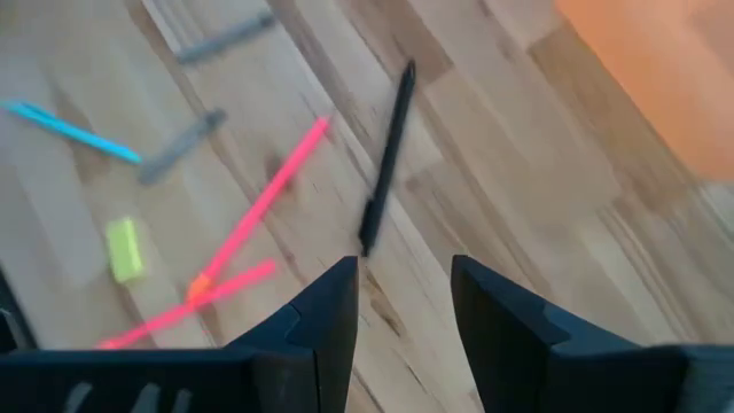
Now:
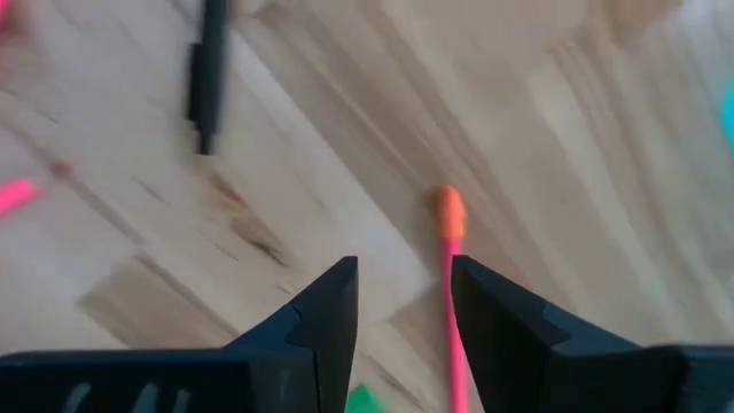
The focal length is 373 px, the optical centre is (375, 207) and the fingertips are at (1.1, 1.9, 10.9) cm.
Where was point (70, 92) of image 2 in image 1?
[305, 219]
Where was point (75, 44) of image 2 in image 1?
[313, 196]
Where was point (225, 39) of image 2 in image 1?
[386, 195]
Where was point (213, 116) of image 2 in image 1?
[373, 237]
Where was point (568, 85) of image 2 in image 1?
[611, 236]
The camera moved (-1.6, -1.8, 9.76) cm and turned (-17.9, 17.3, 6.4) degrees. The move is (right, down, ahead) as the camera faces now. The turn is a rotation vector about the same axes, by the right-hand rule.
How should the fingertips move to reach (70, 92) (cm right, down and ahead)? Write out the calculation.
Match in image 1: (305, 219)
Lens distortion: small
With the camera's turn undone = (305, 219) rotated by (17.9, -17.3, -6.4) degrees = (166, 110)
Shift in x = 166 − 70 = 96 px
Pixels from centre = 166 − 375 = -209 px
Depth = (focal length × move right − pixels from centre × move ahead) ÷ shift = (373 × (-1.6) − (-209) × 9.76) ÷ 96 = (-596.8 − (-2039.84)) ÷ 96 = 1443.04 ÷ 96 = 15.0 cm
Right of the camera ≈ -12.4 cm
Down from the camera ≈ -4.7 cm
Offset = (right, down, depth) − fingertips = (-12.4, -4.7, 15.0) − (1.1, 1.9, 10.9) = (-13.5, -6.6, 4.1) cm
If I closed now, would that point be between the fingertips? no
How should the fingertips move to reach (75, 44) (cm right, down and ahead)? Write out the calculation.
Match in image 1: (313, 196)
Lens distortion: small
With the camera's turn undone = (313, 196) rotated by (17.9, -17.3, -6.4) degrees = (170, 81)
Shift in x = 170 − 75 = 95 px
Pixels from centre = 170 − 375 = -205 px
Depth = (focal length × move right − pixels from centre × move ahead) ÷ shift = (373 × (-1.6) − (-205) × 9.76) ÷ 95 = (-596.8 − (-2000.8)) ÷ 95 = 1404 ÷ 95 = 14.8 cm
Right of the camera ≈ -12.1 cm
Down from the camera ≈ -6.5 cm
Offset = (right, down, depth) − fingertips = (-12.1, -6.5, 14.8) − (1.1, 1.9, 10.9) = (-13.2, -8.4, 3.9) cm
If I closed now, would that point be between the fingertips? no
